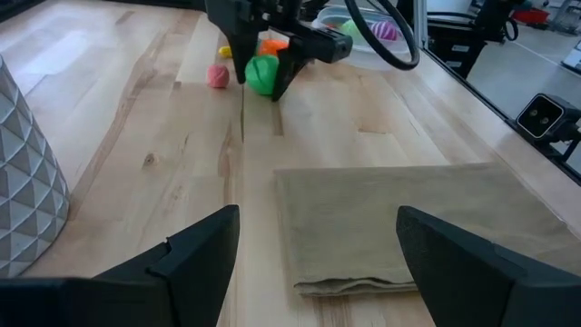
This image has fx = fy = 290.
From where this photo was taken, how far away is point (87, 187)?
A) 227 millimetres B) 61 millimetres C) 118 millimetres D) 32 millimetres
A) 227 millimetres
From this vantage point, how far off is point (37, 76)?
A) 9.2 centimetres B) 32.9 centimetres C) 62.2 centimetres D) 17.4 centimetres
B) 32.9 centimetres
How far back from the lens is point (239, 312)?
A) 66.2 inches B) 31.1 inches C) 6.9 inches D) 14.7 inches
C) 6.9 inches
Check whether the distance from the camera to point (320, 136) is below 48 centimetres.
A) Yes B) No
A) Yes
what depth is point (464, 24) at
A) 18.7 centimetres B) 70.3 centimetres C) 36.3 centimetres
B) 70.3 centimetres
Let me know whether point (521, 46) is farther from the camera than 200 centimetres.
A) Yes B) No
A) Yes
